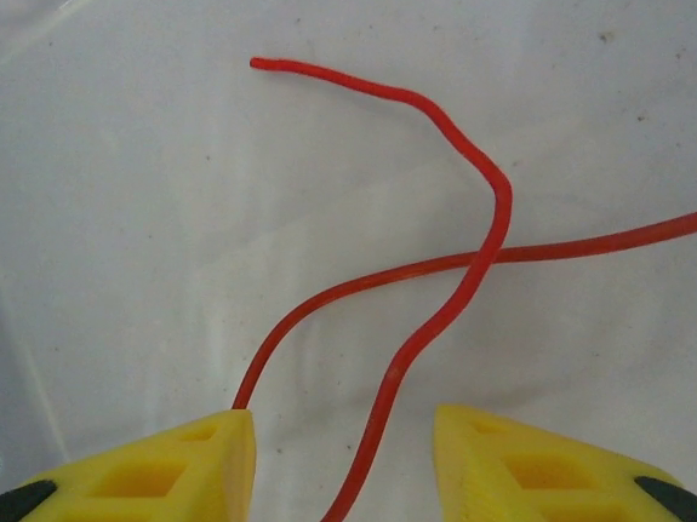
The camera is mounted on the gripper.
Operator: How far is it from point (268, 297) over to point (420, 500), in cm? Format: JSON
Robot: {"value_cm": 6.3}
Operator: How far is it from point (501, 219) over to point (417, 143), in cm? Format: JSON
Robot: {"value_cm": 2.7}
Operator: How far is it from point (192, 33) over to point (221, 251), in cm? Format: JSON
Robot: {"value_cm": 6.1}
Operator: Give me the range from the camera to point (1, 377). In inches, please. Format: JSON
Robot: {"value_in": 5.5}
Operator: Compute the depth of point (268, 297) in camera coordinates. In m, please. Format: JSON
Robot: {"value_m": 0.124}
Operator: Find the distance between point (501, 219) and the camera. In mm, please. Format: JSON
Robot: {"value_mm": 108}
